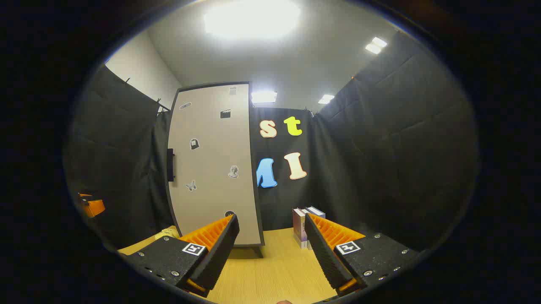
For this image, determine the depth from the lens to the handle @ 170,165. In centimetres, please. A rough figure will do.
Close to 51 centimetres.

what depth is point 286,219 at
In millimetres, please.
Its depth is about 1168 millimetres.

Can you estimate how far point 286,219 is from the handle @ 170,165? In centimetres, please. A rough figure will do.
Just about 111 centimetres.

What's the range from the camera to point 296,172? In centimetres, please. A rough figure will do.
Depth: 134 centimetres.

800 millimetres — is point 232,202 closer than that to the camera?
Yep.

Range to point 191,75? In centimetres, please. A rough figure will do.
About 218 centimetres.

